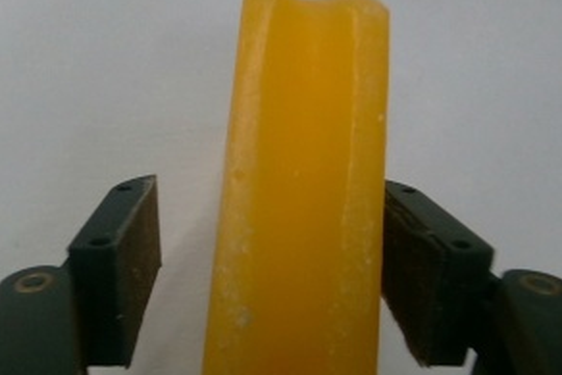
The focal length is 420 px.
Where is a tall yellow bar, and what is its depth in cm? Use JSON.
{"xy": [289, 356], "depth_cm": 6.9}
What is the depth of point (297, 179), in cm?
7.5
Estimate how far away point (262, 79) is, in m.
0.08
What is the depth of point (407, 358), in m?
0.14
